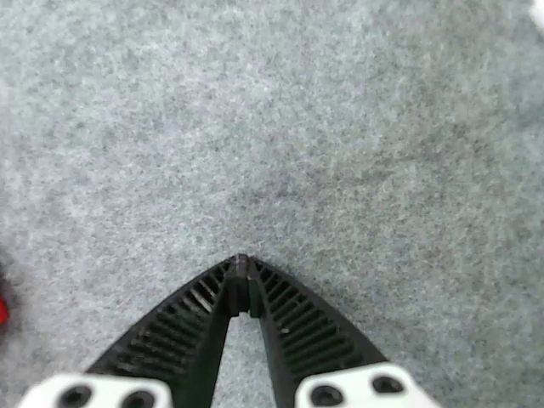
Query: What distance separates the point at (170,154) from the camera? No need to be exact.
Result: 13 cm.
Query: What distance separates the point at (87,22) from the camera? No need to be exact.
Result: 13 cm.
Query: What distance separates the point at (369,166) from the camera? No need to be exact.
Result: 12 cm.
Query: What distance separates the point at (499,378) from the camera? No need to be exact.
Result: 12 cm.
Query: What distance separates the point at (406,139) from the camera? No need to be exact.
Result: 12 cm.
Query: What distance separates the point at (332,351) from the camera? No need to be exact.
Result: 8 cm.
